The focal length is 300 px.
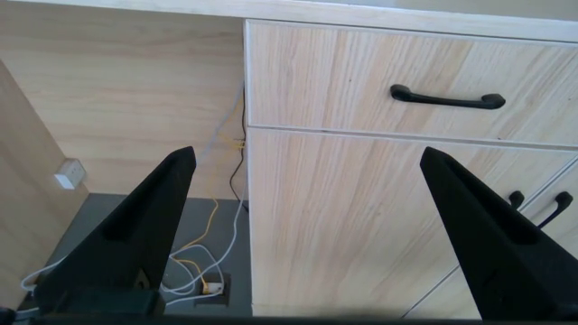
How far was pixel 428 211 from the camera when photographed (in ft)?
1.442

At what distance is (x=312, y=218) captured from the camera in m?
0.464

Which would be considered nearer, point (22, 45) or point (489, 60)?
point (489, 60)

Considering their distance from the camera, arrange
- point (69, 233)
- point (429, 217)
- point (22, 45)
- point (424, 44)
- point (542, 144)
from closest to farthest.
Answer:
1. point (424, 44)
2. point (542, 144)
3. point (429, 217)
4. point (22, 45)
5. point (69, 233)

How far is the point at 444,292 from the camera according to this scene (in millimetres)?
644

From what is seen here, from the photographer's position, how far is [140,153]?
1135mm

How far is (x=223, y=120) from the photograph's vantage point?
100.3cm

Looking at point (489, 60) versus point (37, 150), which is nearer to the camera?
point (489, 60)

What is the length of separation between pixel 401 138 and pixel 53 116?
1.163 m

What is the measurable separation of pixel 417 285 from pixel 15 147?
1.193 meters

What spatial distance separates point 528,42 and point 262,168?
29.0 centimetres

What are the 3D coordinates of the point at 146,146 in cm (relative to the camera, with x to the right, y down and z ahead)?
(-52.5, -7.8, 111.3)

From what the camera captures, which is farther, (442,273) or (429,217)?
(442,273)

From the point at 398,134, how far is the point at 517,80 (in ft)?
0.376

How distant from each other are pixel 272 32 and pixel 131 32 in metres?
0.736

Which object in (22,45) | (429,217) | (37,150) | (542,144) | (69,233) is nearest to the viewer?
(542,144)

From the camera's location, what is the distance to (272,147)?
35.6cm

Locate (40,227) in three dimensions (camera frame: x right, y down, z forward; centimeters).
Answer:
(-86.6, 20.5, 105.0)

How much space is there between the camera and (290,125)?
33.0cm

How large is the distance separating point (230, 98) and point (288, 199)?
1.969 feet

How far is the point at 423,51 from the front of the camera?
0.867 feet

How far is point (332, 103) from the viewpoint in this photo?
1.006 ft

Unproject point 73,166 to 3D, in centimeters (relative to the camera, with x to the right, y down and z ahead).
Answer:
(-81.0, -0.6, 113.2)
